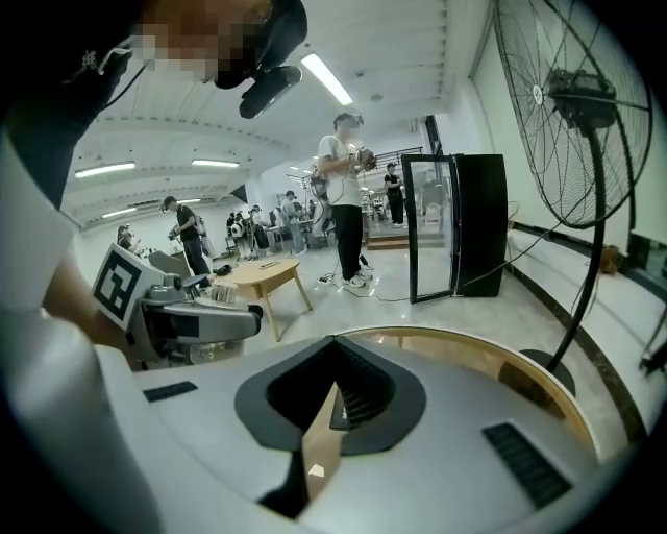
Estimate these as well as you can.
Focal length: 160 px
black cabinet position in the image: 469,225
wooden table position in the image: 261,273
